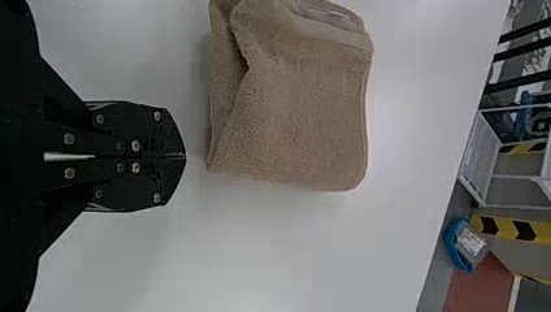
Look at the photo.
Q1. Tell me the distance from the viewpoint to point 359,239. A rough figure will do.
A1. It's 35cm away.

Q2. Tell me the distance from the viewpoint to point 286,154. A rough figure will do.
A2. It's 25cm away.

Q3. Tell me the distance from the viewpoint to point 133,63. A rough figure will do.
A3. It's 23cm away.

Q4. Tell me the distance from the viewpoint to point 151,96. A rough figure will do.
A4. It's 24cm away.

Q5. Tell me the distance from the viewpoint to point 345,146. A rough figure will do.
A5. It's 28cm away.

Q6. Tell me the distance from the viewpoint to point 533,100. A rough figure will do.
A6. It's 220cm away.

